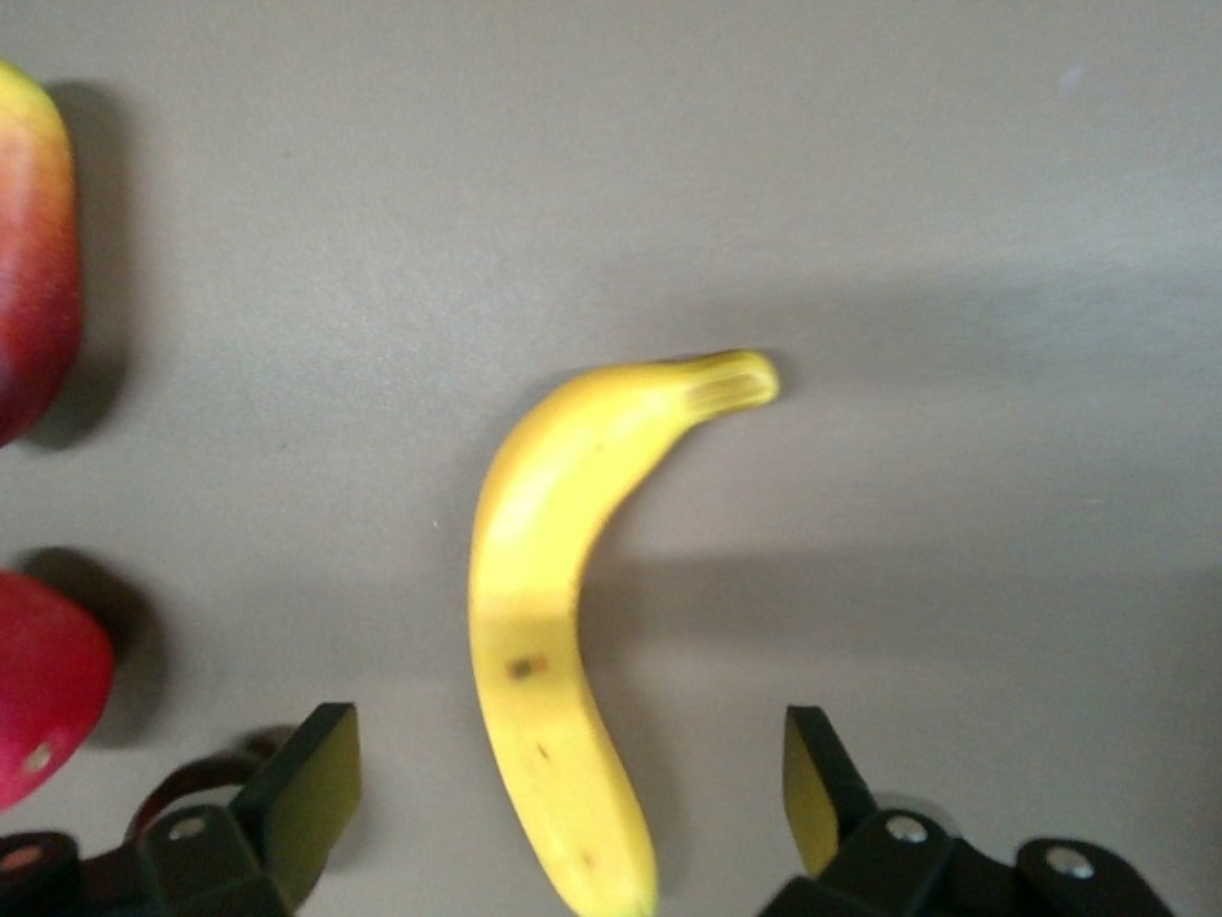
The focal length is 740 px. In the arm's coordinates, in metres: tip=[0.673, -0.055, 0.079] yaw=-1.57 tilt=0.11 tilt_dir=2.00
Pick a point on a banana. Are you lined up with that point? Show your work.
Banana: at (556, 614)
Going straight down, the gripper lands at: (611, 618)
Offset right in the image ≈ -0.012 m
Offset up in the image ≈ 0.013 m
Image right, in the arm's axes = (cos(yaw), sin(yaw)) = (cos(-1.57), sin(-1.57)) = (0.001, -1.000)
Image up, in the arm's axes = (-sin(yaw), cos(yaw)) = (1.000, 0.001)
Move = offset right × image right + offset up × image up = -0.012 × (0.001, -1.000) + 0.013 × (1.000, 0.001) = (0.013, 0.012) m
Target = tip + move = (0.673, -0.055) + (0.013, 0.012) = (0.686, -0.043) m
Length of the move = √(0.013² + 0.012²) = 0.018 m
Lined up (within 0.02 m)? 0.018 < 0.02, so yes
